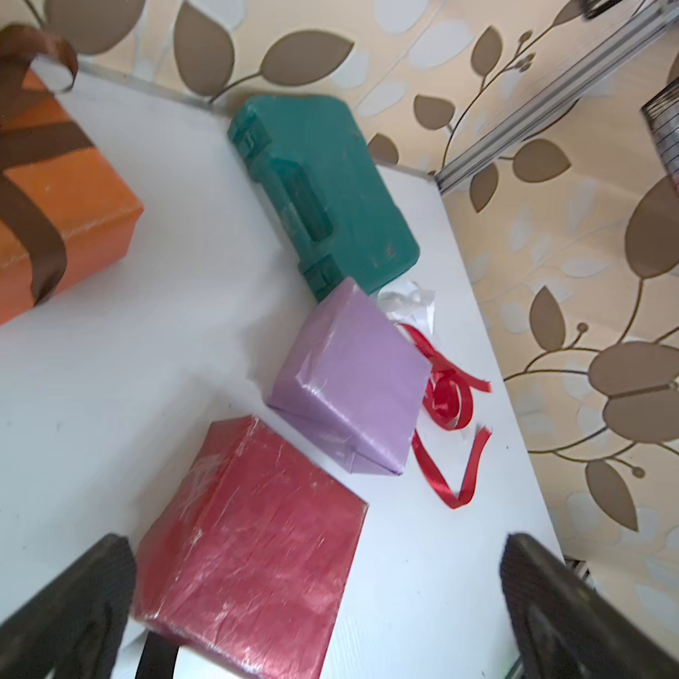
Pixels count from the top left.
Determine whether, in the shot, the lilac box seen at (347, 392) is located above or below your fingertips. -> The lilac box seen at (347, 392) appears above the fingertips in the shot.
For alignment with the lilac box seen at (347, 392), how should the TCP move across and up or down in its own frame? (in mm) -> Shift 27 mm right and 108 mm down.
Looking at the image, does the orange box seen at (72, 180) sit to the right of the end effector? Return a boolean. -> False
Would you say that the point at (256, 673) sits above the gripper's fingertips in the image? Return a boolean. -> False.
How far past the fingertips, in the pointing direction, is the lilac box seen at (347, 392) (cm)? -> 22.5 cm in the pointing direction.
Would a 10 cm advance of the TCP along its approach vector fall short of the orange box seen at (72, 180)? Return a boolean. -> True
